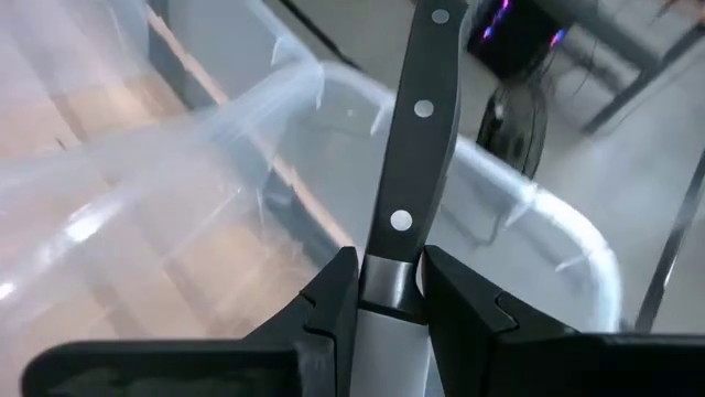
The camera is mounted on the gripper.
Give me the range from the camera to the black-handled riveted knife at 413,145. Tell me briefly.
Answer: 11.1 centimeters or so.
distance from camera to the spot at pixel 641,196? Tell me briefly.
Answer: Its depth is about 210.5 centimeters.
the depth at the spot at pixel 488,335? Tell me briefly.
Answer: The depth is 6.0 centimeters.
is the spot at pixel 411,340 closer than 20 centimeters to the camera
Answer yes or no.
Answer: yes
From where this photo was taken, how far away is the spot at pixel 33,185? Tell me briefly.
Answer: Roughly 27.4 centimeters from the viewpoint.
